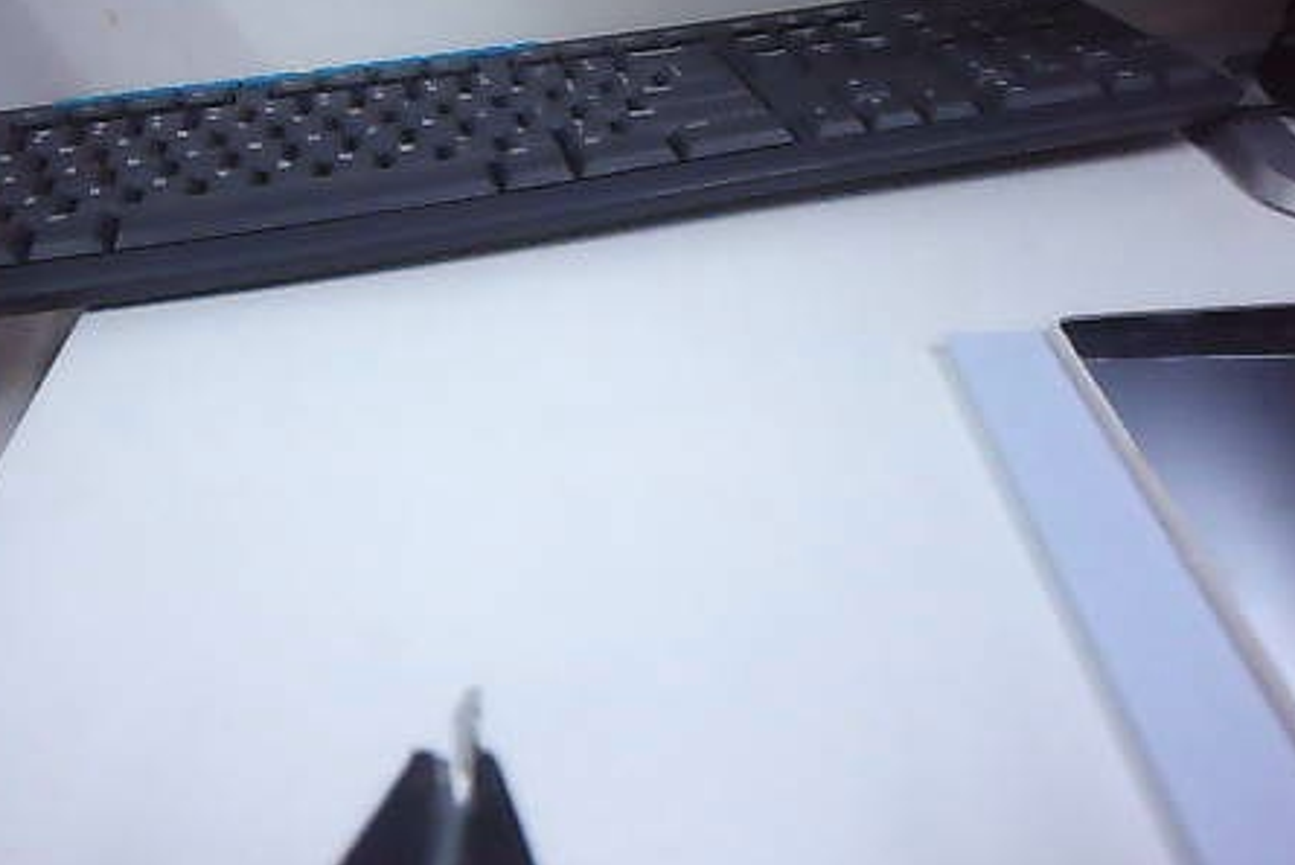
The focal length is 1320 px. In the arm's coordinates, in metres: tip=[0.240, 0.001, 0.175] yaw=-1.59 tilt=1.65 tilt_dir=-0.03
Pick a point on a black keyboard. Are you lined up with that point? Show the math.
Black keyboard: at (539, 135)
Going straight down, the gripper lands: below the picture
Offset right in the picture ≈ -0.011 m
Offset up in the picture ≈ 0.332 m
Picture right, in the arm's axes = (cos(yaw), sin(yaw)) = (cos(-1.59), sin(-1.59)) = (-0.019, -1.000)
Picture up, in the arm's axes = (-sin(yaw), cos(yaw)) = (1.000, -0.019)
Move = offset right × picture right + offset up × picture up = -0.011 × (-0.019, -1.000) + 0.332 × (1.000, -0.019) = (0.332, 0.005) m
Target = tip + move = (0.240, 0.001) + (0.332, 0.005) = (0.572, 0.006) m
Distance to move = √(0.332² + 0.005²) = 0.332 m
Lined up (within 0.02 m)? 0.332 ≥ 0.02, so no
